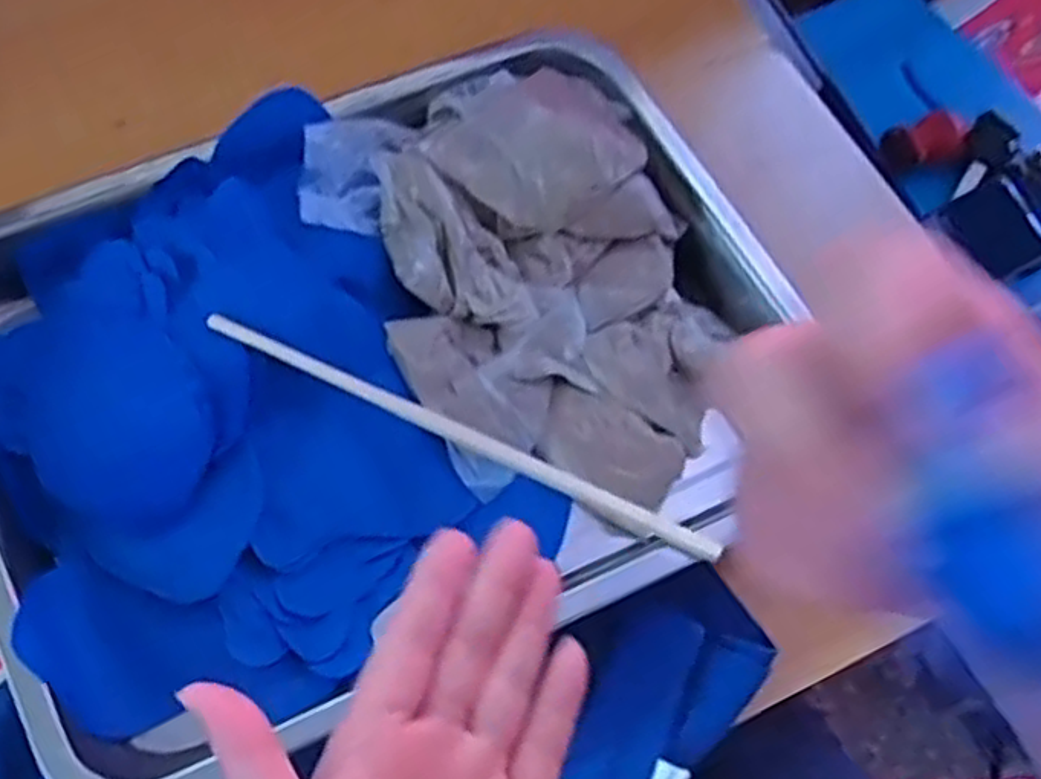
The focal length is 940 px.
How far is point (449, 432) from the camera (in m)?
0.378
